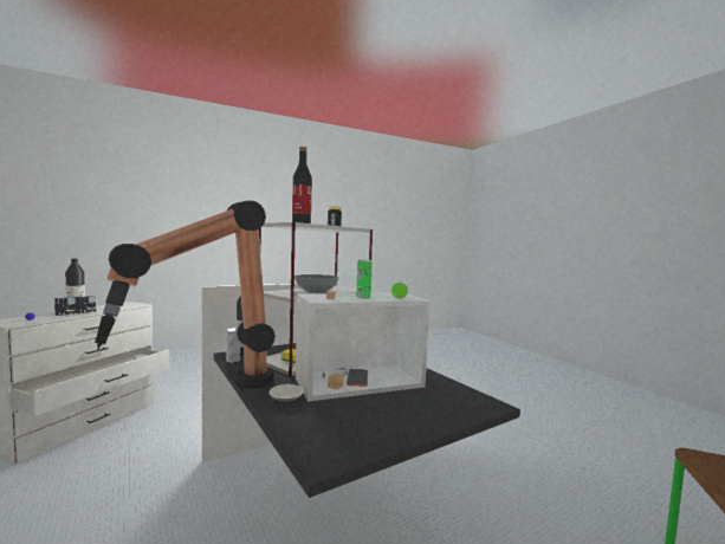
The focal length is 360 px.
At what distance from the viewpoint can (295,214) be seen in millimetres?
1398

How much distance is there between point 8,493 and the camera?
1527 mm

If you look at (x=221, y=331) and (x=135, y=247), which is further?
(x=221, y=331)

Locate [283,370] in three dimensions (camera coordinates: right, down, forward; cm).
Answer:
(-30.6, 37.9, 136.2)

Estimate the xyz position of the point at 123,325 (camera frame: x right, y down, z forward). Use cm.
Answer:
(-148.3, 33.4, 219.2)

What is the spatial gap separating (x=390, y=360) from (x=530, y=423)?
1491 millimetres

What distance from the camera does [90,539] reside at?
1313mm

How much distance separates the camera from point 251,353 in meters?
1.229

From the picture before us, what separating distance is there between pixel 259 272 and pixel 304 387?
0.414m

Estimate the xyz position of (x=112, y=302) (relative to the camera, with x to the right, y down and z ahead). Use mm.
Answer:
(-702, 85, 994)

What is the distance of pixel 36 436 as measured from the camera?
1786mm

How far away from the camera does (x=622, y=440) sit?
2207 mm

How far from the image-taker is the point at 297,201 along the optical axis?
139.1cm

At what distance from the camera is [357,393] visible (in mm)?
1191

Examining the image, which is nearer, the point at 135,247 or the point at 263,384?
the point at 135,247

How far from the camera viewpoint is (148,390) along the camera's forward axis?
7.808ft

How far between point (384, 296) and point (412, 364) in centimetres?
27.9

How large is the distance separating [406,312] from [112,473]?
161.8 centimetres

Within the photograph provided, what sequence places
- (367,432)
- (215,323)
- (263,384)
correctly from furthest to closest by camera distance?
(215,323) > (263,384) > (367,432)

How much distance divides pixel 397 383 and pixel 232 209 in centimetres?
82.1

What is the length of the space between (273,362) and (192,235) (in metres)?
0.608

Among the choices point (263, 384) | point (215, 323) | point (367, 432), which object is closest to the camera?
point (367, 432)
